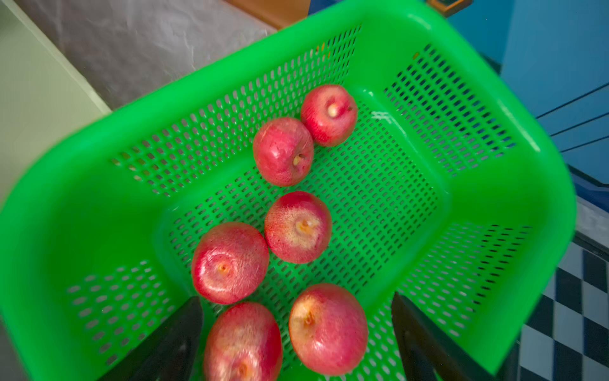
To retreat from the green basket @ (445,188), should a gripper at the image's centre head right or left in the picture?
left

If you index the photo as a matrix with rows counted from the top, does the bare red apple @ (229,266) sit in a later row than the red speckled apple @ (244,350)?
no

